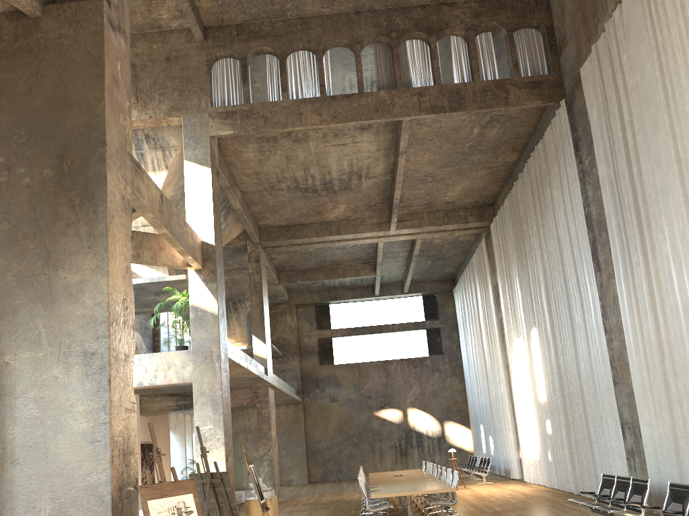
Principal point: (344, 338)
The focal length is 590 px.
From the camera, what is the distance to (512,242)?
1784cm

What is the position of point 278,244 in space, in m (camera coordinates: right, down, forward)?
(-2.33, -3.28, 20.82)

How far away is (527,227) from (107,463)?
13635mm

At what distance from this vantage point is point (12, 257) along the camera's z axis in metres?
5.66

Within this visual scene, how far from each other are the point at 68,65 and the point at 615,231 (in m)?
9.22

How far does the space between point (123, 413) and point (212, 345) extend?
686 centimetres

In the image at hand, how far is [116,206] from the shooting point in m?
5.92

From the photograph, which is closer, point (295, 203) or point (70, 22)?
point (70, 22)

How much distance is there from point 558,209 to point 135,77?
1022 cm

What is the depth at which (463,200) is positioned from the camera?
19686mm

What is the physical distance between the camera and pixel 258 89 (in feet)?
65.0

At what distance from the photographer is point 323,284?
28.5 metres

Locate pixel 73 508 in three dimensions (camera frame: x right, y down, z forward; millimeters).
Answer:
(-2401, 1509, 5229)

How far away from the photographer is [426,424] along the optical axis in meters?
28.5

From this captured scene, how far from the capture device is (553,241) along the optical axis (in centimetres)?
1420

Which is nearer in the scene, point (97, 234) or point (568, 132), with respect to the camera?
point (97, 234)

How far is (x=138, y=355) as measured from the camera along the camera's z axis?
12868mm

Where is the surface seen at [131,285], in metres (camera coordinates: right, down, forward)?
(-2.21, -0.55, 6.15)

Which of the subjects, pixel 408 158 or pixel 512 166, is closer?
pixel 408 158

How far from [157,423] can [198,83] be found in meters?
12.5

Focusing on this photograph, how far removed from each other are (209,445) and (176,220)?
453cm

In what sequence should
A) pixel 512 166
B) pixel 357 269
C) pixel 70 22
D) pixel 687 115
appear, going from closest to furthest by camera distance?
1. pixel 70 22
2. pixel 687 115
3. pixel 512 166
4. pixel 357 269

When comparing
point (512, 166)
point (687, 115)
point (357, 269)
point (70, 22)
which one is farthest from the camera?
point (357, 269)
